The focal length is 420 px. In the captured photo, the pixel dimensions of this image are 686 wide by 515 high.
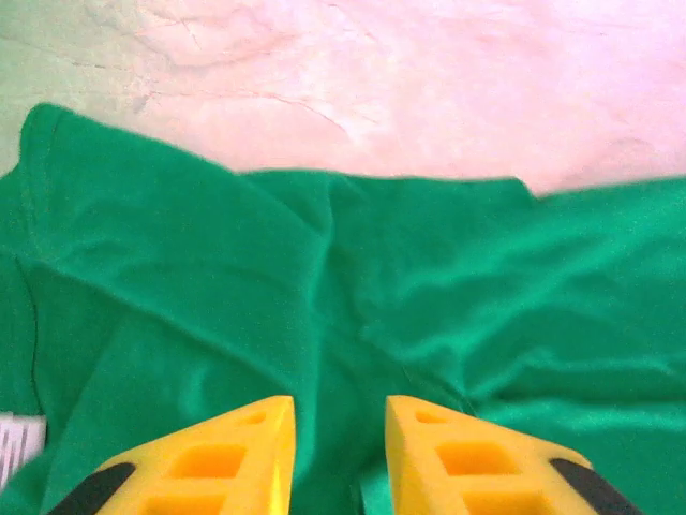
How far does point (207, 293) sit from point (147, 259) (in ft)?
0.088

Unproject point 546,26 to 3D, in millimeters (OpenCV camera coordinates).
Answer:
(121, -134, 241)

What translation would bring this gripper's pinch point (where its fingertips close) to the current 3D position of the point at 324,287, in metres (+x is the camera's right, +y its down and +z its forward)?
(-0.007, -0.022, 0.101)

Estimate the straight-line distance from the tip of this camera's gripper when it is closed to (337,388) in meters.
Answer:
0.094

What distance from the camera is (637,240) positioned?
0.221 metres

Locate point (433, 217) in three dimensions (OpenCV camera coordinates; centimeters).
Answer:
(4.8, -2.1, 20.9)

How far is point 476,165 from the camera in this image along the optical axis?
0.222 metres

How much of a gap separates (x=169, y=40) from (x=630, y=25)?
10.42 inches

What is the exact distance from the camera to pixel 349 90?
0.710 ft

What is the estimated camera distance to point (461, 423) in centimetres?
7.5

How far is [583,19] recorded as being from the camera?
0.805 ft

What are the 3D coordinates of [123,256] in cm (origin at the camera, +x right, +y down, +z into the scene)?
(-8.3, -0.1, 16.4)

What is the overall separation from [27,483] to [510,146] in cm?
27.1

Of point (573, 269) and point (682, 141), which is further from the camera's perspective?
point (682, 141)

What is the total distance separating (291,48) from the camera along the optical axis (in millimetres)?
214

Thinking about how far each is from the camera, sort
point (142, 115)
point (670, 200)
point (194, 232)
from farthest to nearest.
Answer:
point (670, 200) → point (142, 115) → point (194, 232)

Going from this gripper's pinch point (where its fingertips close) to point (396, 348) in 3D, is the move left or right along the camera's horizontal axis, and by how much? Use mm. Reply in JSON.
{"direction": "right", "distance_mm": 26}

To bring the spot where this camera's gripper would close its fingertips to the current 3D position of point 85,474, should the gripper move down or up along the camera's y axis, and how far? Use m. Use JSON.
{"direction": "down", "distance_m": 0.048}

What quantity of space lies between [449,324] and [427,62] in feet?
0.457

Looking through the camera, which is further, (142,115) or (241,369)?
(142,115)

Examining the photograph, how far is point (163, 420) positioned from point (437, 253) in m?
0.142

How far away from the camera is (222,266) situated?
0.553ft

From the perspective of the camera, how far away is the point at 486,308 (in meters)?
0.203

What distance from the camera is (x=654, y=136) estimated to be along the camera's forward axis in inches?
9.58

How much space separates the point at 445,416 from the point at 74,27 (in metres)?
0.234

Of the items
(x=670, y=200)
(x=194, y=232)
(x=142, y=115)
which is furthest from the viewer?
(x=670, y=200)

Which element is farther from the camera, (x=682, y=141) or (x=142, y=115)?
(x=682, y=141)
